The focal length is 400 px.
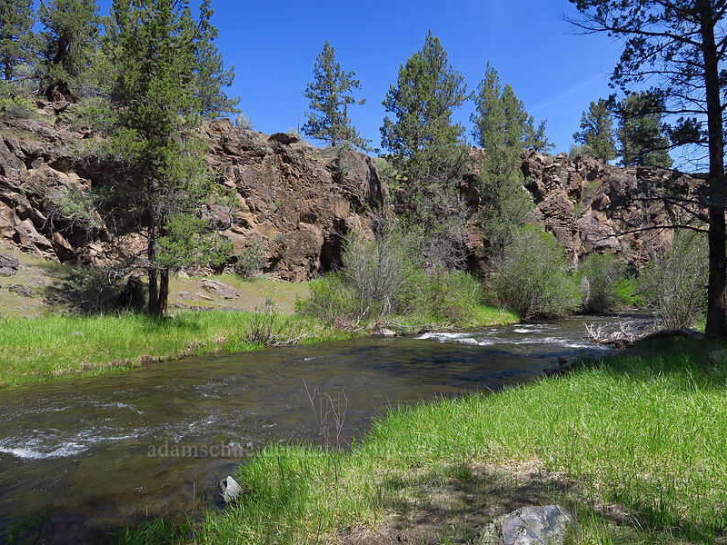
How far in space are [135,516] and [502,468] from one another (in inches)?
156

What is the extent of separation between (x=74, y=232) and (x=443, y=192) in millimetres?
26511

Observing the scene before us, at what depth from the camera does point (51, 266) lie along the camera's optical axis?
19.0 meters

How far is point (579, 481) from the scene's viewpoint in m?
3.56

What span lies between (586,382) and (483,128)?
43.5 metres

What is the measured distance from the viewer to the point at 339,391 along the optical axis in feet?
30.4

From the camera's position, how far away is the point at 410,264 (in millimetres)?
22222

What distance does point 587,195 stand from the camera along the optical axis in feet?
159

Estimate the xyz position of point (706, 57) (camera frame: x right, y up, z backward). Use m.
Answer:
(7.93, 4.97, -9.20)

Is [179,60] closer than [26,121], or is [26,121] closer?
[179,60]

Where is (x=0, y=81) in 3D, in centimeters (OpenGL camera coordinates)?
(-2041, 1076, -2209)

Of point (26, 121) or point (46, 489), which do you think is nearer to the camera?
point (46, 489)

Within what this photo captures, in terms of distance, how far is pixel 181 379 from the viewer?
10.3 metres

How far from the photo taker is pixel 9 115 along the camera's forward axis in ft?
69.9

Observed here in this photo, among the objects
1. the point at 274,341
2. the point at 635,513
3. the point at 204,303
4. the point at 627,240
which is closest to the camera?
the point at 635,513

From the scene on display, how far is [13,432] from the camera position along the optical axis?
6.52m

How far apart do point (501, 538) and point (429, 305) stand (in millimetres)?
20687

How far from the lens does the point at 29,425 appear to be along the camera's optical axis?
6873mm

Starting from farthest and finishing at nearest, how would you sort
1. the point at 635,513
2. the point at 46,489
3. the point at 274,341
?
the point at 274,341 > the point at 46,489 > the point at 635,513

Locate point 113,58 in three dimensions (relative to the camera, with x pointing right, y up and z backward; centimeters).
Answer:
(-1005, 859, -1580)

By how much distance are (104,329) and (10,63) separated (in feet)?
122

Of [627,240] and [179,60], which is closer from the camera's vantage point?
[179,60]

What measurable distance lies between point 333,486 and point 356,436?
99.0 inches
